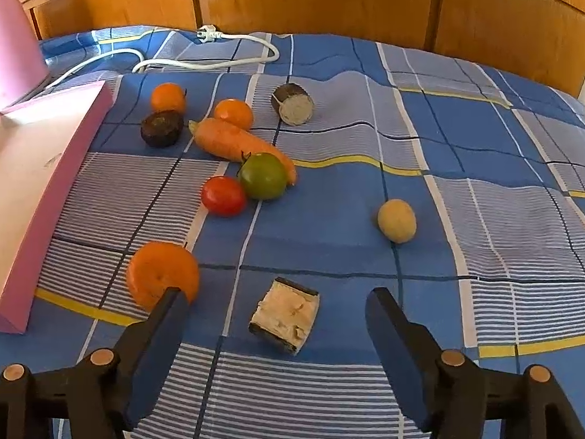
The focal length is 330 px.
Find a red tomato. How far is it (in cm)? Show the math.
Pixel: (222, 195)
Opposite edges: (201, 196), (245, 196)
Apparent size = 245 − 201 = 44 px
Real size ≈ 3.0 cm
Distance = focal length × real size ÷ apparent size = 330 × 3.0 ÷ 44 = 22.5 cm
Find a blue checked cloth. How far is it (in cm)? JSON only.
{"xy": [543, 253], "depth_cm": 18.0}
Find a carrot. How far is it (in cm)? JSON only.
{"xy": [216, 136], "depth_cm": 25.3}
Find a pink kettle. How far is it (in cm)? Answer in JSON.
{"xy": [16, 59], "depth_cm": 34.2}
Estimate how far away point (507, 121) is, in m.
0.306
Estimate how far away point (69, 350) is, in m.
0.146
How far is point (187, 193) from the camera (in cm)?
23.7
